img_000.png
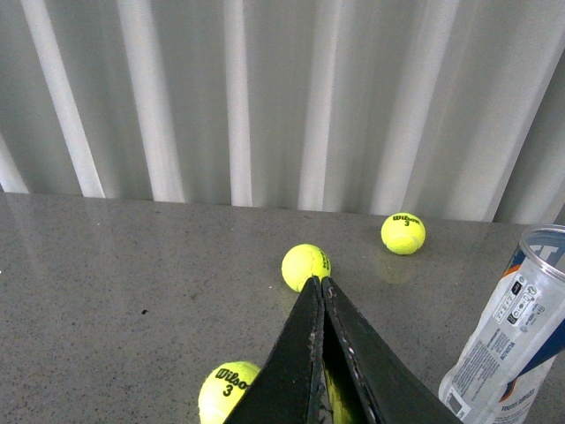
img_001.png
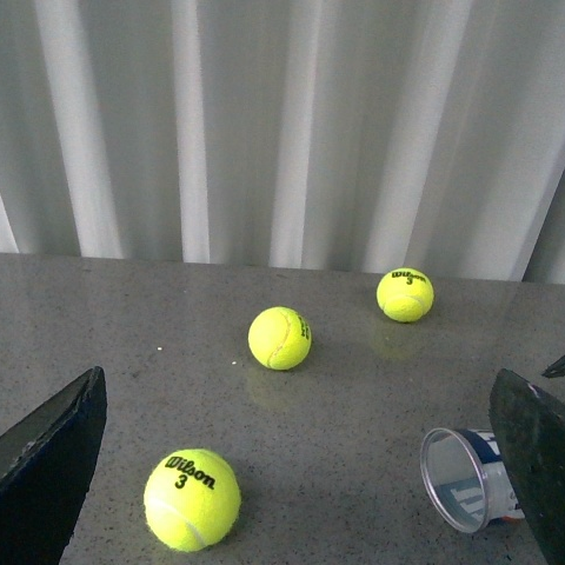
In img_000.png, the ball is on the right.
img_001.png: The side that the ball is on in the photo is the left.
